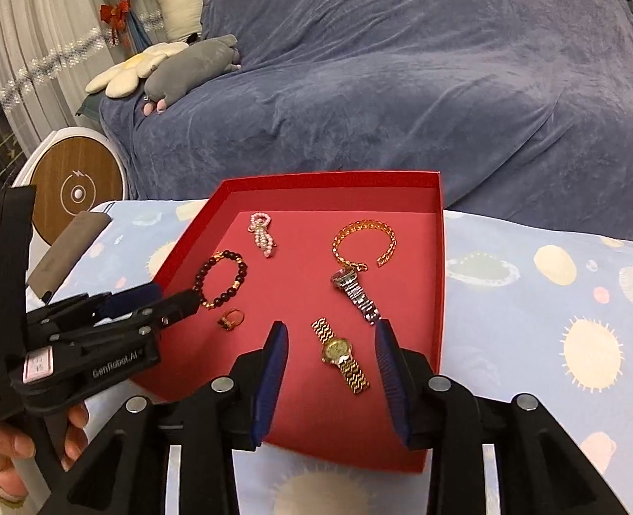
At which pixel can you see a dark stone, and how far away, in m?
(231, 319), 0.255 m

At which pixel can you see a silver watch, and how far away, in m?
(357, 289), 0.229 m

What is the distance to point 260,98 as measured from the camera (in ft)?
2.424

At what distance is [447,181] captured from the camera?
62.6 centimetres

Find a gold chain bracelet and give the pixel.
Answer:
[364, 240]

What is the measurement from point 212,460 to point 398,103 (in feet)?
2.283

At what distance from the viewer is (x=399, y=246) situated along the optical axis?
26.5 cm

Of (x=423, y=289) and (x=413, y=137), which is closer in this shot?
(x=423, y=289)

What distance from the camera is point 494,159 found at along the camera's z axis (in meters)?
0.554

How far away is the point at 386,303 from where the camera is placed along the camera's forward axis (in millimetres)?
230

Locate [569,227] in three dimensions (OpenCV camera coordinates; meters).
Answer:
(0.611, -0.068, 0.529)

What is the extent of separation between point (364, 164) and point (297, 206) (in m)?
0.431

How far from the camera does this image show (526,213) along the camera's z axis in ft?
1.875

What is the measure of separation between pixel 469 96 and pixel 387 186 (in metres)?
0.455

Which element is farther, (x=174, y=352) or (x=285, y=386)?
(x=174, y=352)

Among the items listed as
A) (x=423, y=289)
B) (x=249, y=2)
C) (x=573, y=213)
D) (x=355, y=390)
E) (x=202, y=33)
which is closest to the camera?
(x=355, y=390)

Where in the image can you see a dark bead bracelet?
(224,282)

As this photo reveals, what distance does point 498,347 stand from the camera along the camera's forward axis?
181mm

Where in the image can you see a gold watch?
(341, 355)

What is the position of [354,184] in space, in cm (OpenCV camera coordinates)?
(3.7, -7.2, 28.6)

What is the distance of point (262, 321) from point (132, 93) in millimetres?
1226

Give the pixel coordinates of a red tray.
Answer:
(437, 284)

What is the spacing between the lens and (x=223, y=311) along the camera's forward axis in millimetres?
265
